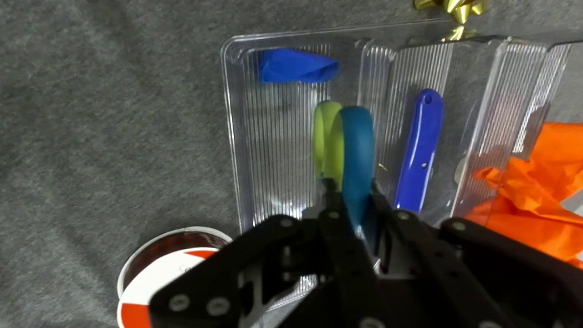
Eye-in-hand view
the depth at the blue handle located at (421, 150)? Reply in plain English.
Along the camera's viewing axis, the blue handle located at (421, 150) is 25.9 cm out.
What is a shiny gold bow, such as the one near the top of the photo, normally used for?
Decorating gifts
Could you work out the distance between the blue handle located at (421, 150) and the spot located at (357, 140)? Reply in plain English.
The estimated distance from the spot located at (357, 140) to the blue handle located at (421, 150) is 13.4 cm.
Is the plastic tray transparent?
Yes, the plastic tray is transparent.
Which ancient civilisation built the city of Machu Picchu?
Machu Picchu was built by the Inca civilisation.
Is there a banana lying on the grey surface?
No, there is no banana on the grey surface.
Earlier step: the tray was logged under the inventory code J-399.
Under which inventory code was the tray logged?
The tray was logged under the inventory code J-399.
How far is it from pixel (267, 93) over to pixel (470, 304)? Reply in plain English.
In the real scene, pixel (267, 93) and pixel (470, 304) are separated by 19.2 cm, point to point.
